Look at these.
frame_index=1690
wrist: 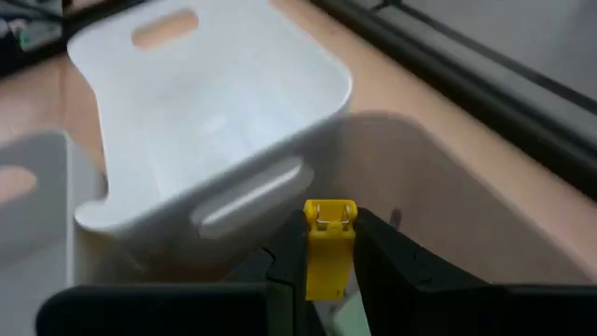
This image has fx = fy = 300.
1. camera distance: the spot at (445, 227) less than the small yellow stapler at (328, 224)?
nope
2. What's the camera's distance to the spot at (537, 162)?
about 18.7 cm
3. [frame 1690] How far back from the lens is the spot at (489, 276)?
about 15.7 cm
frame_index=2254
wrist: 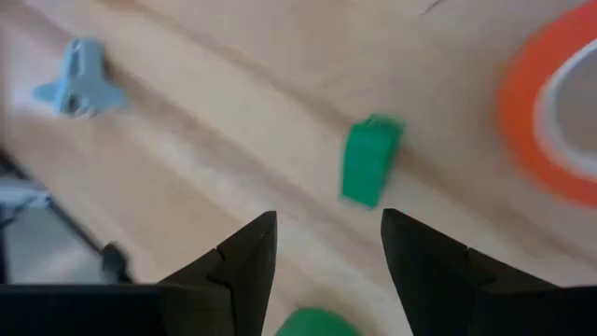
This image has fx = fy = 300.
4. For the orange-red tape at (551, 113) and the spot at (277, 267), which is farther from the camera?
the spot at (277, 267)
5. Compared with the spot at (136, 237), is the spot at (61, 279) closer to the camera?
nope
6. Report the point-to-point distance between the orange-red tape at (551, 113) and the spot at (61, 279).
about 48.6 cm
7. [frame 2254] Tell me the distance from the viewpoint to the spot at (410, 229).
about 8.6 cm
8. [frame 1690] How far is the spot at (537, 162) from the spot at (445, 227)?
about 7.5 cm
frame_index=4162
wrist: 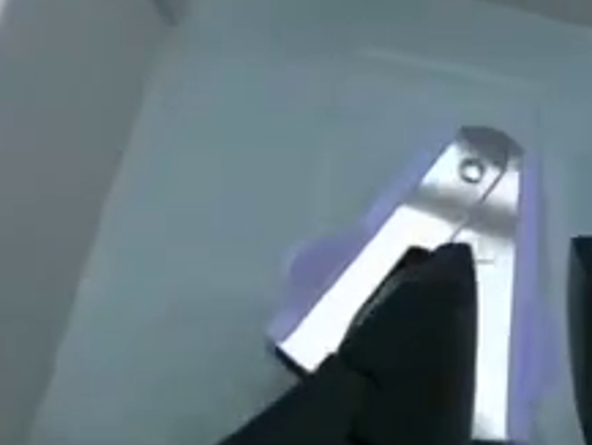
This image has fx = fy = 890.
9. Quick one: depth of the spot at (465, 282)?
about 9.1 cm
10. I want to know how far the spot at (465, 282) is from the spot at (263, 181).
about 8.2 cm
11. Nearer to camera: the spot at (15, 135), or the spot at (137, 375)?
the spot at (15, 135)
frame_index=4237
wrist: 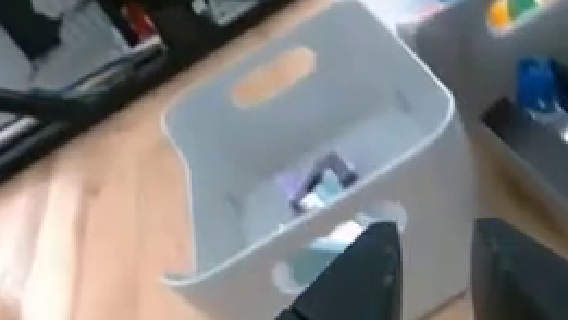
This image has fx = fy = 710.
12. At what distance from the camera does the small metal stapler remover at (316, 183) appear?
about 43.3 cm
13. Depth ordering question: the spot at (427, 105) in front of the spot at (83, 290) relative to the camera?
yep
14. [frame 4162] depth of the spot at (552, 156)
about 16.6 cm
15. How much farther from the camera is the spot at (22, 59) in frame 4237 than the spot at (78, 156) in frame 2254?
397.7 cm
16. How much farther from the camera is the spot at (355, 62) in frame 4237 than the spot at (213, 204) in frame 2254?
23.8 cm
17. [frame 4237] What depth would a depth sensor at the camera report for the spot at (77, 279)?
about 51.0 cm
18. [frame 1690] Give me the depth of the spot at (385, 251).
about 7.3 cm
